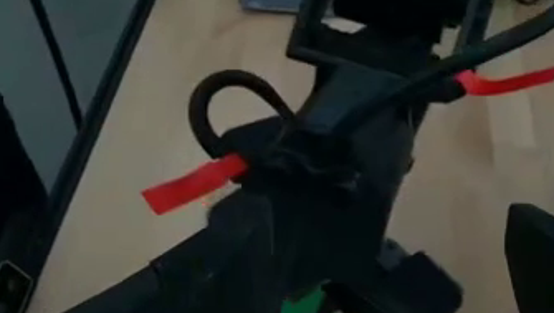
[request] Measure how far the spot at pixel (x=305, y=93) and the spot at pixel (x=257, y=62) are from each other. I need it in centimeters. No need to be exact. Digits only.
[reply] 7
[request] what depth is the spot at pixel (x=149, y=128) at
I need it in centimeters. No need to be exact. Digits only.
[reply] 53
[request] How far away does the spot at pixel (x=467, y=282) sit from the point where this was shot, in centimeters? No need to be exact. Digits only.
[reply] 42
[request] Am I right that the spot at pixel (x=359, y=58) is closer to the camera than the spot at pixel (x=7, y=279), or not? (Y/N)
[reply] Y.
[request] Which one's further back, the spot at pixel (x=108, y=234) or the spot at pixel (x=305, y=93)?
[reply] spot at pixel (x=305, y=93)
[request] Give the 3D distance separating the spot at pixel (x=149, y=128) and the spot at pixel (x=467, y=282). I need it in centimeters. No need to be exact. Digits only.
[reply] 32
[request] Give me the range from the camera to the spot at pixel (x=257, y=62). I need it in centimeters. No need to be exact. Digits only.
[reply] 57
